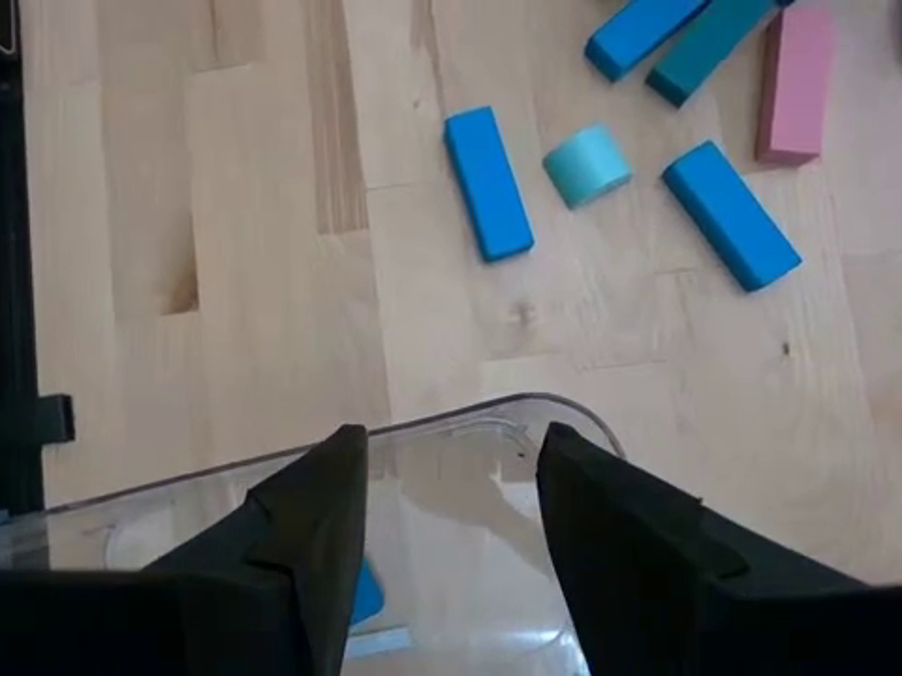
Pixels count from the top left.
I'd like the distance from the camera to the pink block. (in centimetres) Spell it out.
thirty centimetres

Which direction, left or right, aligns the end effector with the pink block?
right

